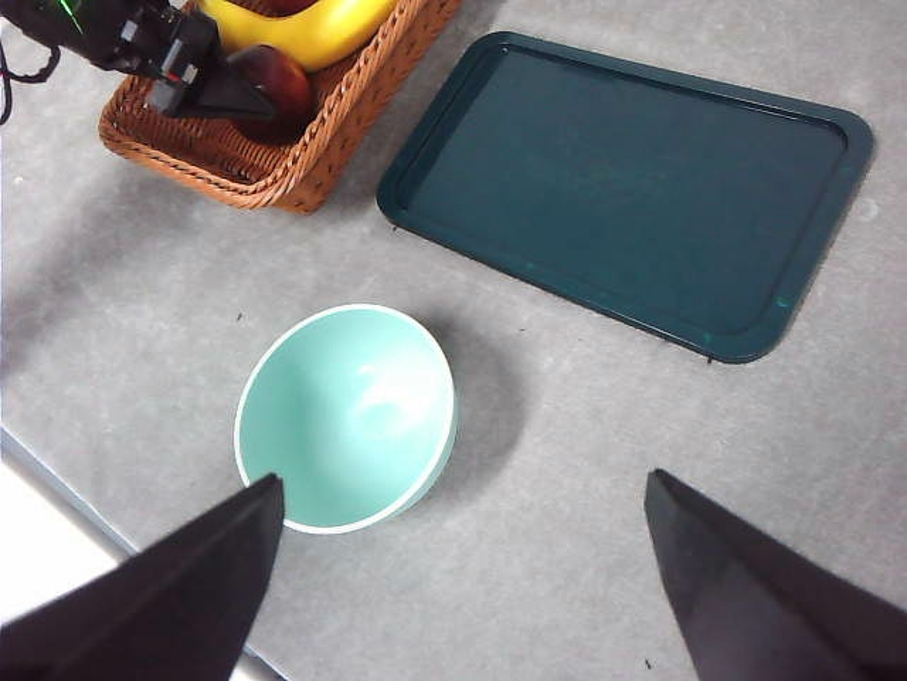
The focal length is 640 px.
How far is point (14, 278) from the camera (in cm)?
51.3
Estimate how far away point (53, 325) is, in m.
0.480
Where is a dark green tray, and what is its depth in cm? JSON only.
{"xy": [675, 202], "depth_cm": 37.3}
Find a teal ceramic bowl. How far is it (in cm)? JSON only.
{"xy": [347, 410], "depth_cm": 38.2}
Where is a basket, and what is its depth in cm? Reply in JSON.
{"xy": [345, 109], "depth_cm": 40.0}
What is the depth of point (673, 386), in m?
0.336
